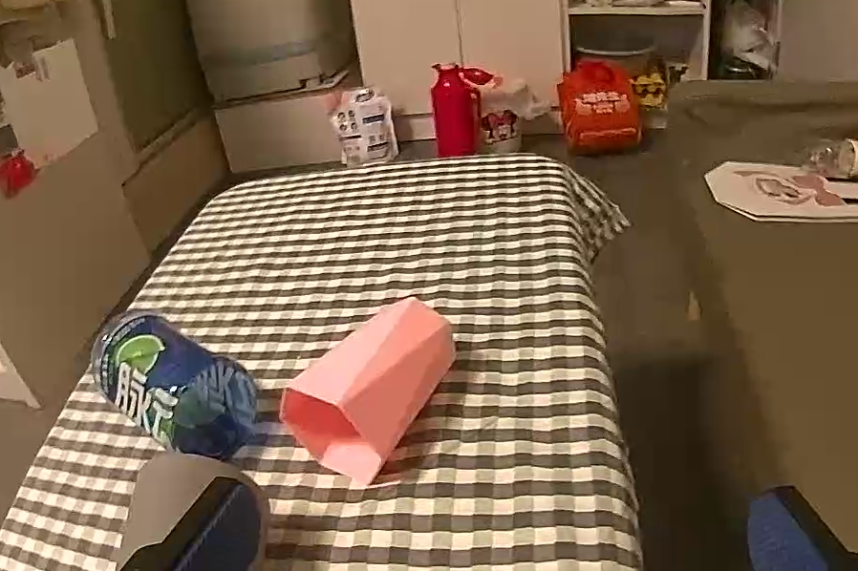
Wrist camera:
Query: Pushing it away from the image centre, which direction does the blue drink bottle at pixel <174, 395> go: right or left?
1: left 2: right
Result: 1
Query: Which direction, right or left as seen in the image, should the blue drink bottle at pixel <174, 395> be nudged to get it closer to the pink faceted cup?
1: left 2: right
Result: 2
